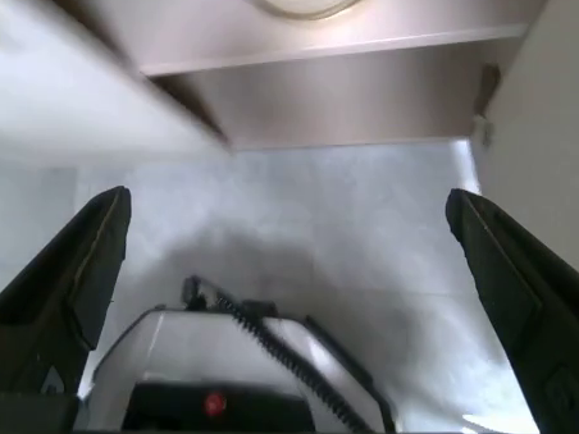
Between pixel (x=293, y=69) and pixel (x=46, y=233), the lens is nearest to pixel (x=293, y=69).
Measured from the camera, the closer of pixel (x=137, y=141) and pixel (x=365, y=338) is pixel (x=137, y=141).
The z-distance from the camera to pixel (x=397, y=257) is 0.75 m.
